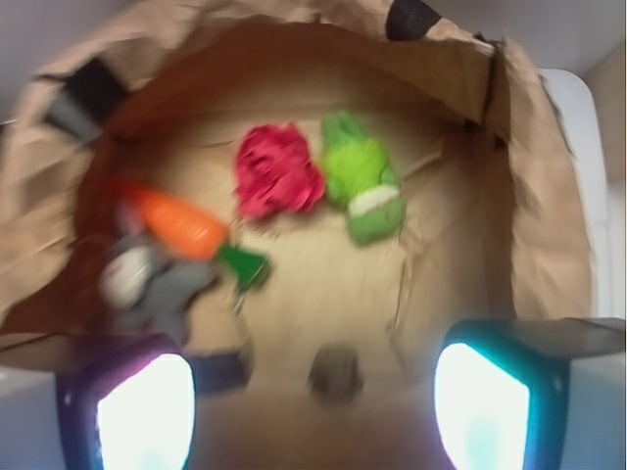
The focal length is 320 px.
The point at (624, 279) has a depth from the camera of 18.4 centimetres.
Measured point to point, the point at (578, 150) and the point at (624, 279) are 8.9 centimetres apart.
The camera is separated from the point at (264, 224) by 20.4 centimetres.
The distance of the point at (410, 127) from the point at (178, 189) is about 15.2 centimetres.
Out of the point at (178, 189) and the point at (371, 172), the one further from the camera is the point at (178, 189).
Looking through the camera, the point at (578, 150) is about 19.4 centimetres away.
